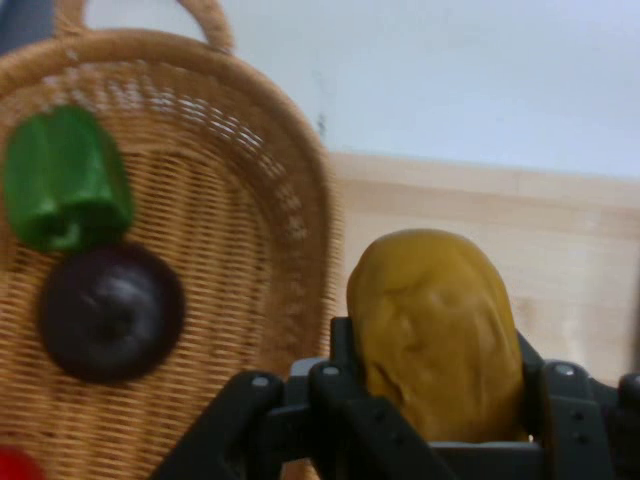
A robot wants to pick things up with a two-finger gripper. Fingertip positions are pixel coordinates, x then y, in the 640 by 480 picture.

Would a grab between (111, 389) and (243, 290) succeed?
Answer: No

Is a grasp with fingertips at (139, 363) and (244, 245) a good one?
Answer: No

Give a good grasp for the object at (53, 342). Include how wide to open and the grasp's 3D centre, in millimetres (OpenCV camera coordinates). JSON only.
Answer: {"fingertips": [[55, 377], [169, 255]], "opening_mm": 90, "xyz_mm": [-117, 42, 346]}

